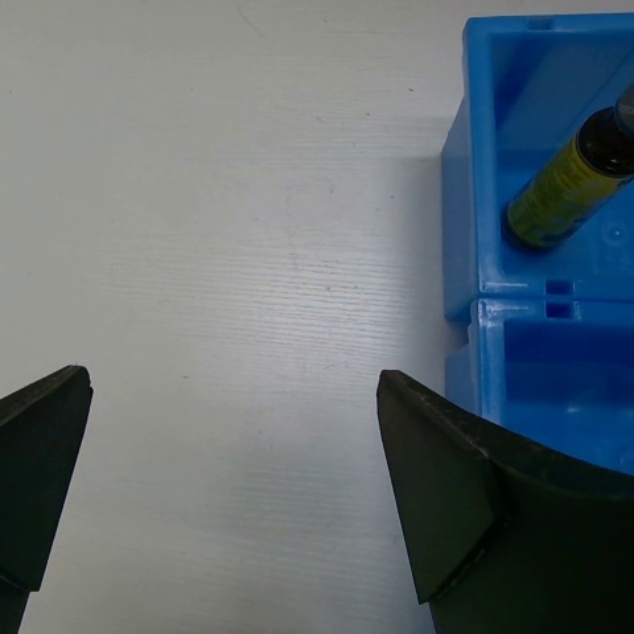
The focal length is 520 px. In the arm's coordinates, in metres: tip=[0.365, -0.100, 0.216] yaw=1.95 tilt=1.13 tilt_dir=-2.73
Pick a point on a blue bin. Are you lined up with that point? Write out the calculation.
Blue bin: at (539, 73)
Going straight down, the gripper lands at: (265, 422)
Offset right in the image ≈ 0.160 m
Offset up in the image ≈ 0.187 m
Image right, in the arm's axes = (cos(yaw), sin(yaw)) = (cos(1.95), sin(1.95)) = (-0.370, 0.929)
Image up, in the arm's axes = (-sin(yaw), cos(yaw)) = (-0.929, -0.370)
Move = offset right × image right + offset up × image up = 0.160 × (-0.370, 0.929) + 0.187 × (-0.929, -0.370) = (-0.233, 0.079) m
Target = tip + move = (0.365, -0.100) + (-0.233, 0.079) = (0.132, -0.021) m
Distance to move = √((-0.233)² + 0.079²) = 0.246 m
Lined up (within 0.02 m)? 0.246 ≥ 0.02, so no
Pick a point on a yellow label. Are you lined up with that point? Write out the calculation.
Yellow label: at (568, 190)
Going straight down, the gripper lands at: (265, 422)
Offset right in the image ≈ 0.168 m
Offset up in the image ≈ 0.115 m
Image right, in the arm's axes = (cos(yaw), sin(yaw)) = (cos(1.95), sin(1.95)) = (-0.370, 0.929)
Image up, in the arm's axes = (-sin(yaw), cos(yaw)) = (-0.929, -0.370)
Move = offset right × image right + offset up × image up = 0.168 × (-0.370, 0.929) + 0.115 × (-0.929, -0.370) = (-0.169, 0.114) m
Target = tip + move = (0.365, -0.100) + (-0.169, 0.114) = (0.196, 0.014) m
Distance to move = √((-0.169)² + 0.114²) = 0.204 m
Lined up (within 0.02 m)? 0.204 ≥ 0.02, so no
